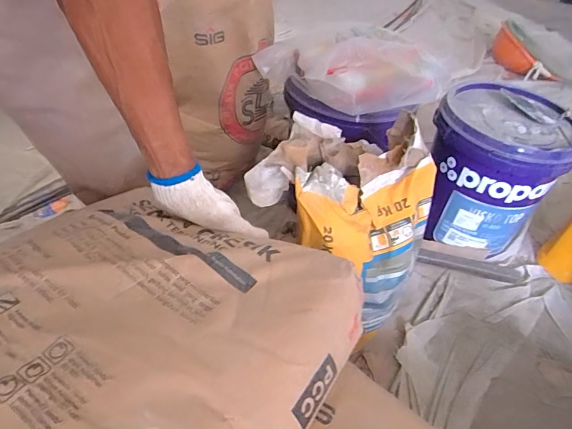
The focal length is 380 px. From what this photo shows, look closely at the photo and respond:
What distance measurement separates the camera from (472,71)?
1730 mm

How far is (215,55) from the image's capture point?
734 millimetres

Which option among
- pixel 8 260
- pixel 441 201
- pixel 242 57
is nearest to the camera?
pixel 8 260

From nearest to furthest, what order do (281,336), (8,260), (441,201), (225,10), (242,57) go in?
(281,336) < (8,260) < (225,10) < (242,57) < (441,201)

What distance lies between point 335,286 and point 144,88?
26.0cm

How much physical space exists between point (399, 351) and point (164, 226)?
548 mm

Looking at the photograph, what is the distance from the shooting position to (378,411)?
0.395 meters

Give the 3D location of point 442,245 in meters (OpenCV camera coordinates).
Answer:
(0.392, 0.078, 0.923)

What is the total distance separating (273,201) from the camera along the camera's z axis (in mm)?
648

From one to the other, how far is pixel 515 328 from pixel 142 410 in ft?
2.658

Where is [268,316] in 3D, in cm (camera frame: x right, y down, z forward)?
(-1.5, 9.2, 34.4)

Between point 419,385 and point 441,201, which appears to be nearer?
point 419,385

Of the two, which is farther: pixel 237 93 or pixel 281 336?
pixel 237 93

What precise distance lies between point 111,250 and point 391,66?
57.0cm

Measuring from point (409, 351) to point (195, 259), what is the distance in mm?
555

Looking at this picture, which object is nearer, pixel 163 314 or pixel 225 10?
pixel 163 314

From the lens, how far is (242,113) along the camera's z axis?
0.860 metres

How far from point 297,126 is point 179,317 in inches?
18.34

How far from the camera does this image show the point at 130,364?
307 mm

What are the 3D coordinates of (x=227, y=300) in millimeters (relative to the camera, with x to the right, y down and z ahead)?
(-53, 80, 359)

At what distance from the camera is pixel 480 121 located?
770 mm

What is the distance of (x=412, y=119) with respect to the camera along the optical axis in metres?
0.581

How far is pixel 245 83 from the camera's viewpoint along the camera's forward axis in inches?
32.44
